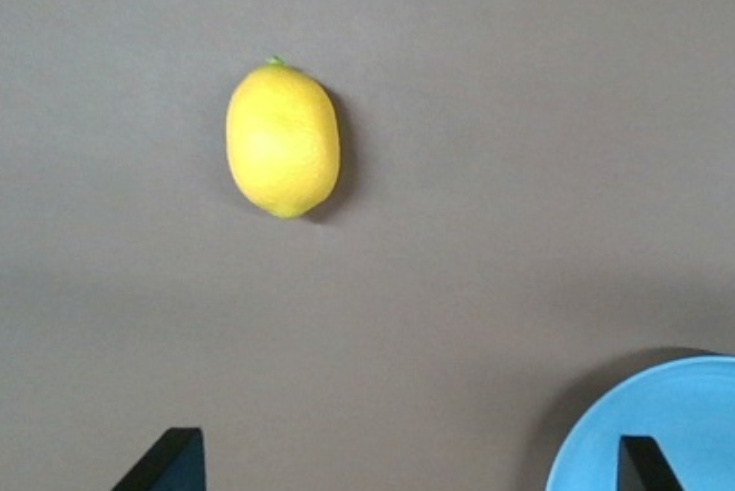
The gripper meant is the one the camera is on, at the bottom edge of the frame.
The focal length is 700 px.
In this image, the depth of the lemon is roughly 37 cm.
Lining my fingers up with the lemon takes a sideways move of 8 cm to the left.
Aligning the fingers with the lemon, as seen in the wrist camera, takes a vertical move of 9 cm up.
